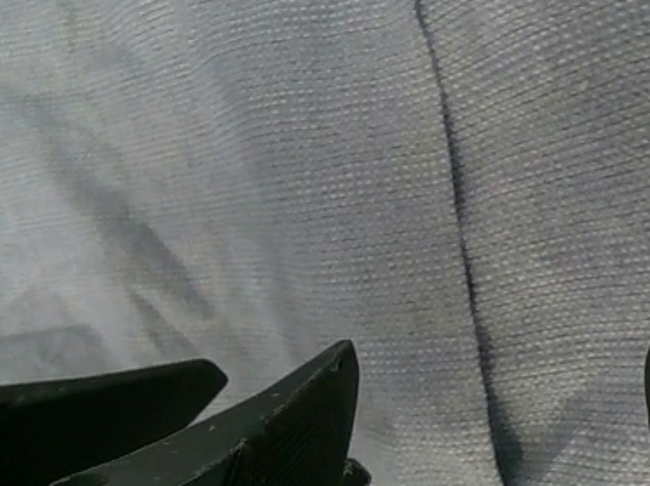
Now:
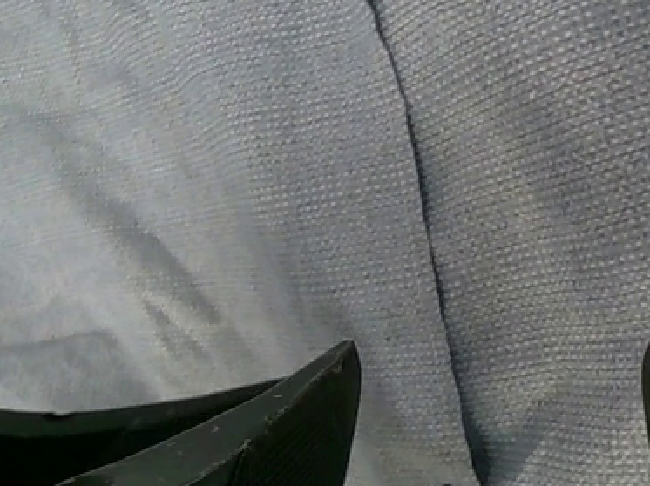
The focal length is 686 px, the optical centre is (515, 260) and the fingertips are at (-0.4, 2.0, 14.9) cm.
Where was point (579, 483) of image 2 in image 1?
[612, 482]
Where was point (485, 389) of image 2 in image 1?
[511, 386]
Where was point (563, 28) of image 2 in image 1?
[619, 20]
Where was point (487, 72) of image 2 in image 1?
[535, 62]
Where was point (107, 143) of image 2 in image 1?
[100, 128]
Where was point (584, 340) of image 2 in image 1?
[621, 336]
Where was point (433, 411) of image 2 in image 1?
[457, 408]
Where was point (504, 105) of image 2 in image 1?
[550, 96]
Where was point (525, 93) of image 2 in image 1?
[575, 84]
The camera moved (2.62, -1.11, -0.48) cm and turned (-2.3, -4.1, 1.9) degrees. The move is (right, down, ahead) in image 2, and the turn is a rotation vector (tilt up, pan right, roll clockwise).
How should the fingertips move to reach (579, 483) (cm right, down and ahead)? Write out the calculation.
In image 1: (612, 482)
Lens distortion: small
Without the rotation = (612, 482) rotated by (2.3, 4.1, -1.9) degrees = (668, 450)
Shift in x = 668 - 579 = 89 px
Pixels from centre = 668 - 515 = 153 px
Depth = (focal length * move right - pixels from centre * move ahead) / shift = (686 * 2.62 - 153 * (-0.48)) / 89 = (1797.32 - (-73.44)) / 89 = 1870.76 / 89 = 21.0 cm
Right of the camera = (x - centre x) * depth / focal length = (579 - 515) * 21.0 / 686 = 2.0 cm
Down from the camera = (y - centre y) * depth / focal length = (483 - 260) * 21.0 / 686 = 6.8 cm
Offset = (right, down, depth) - fingertips = (2.0, 6.8, 21.0) - (-0.4, 2.0, 14.9) = (2.4, 4.8, 6.1) cm
If I closed now, would that point be between the fingertips? no
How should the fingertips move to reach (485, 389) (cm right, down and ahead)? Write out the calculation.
In image 1: (511, 386)
Lens distortion: small
Without the rotation = (511, 386) rotated by (2.3, 4.1, -1.9) degrees = (564, 357)
Shift in x = 564 - 485 = 79 px
Pixels from centre = 564 - 515 = 49 px
Depth = (focal length * move right - pixels from centre * move ahead) / shift = (686 * 2.62 - 49 * (-0.48)) / 79 = (1797.32 - (-23.52)) / 79 = 1820.84 / 79 = 23.0 cm
Right of the camera = (x - centre x) * depth / focal length = (485 - 515) * 23.0 / 686 = -1.0 cm
Down from the camera = (y - centre y) * depth / focal length = (389 - 260) * 23.0 / 686 = 4.3 cm
Offset = (right, down, depth) - fingertips = (-1.0, 4.3, 23.0) - (-0.4, 2.0, 14.9) = (-0.6, 2.3, 8.1) cm
If I closed now, would that point be between the fingertips? no
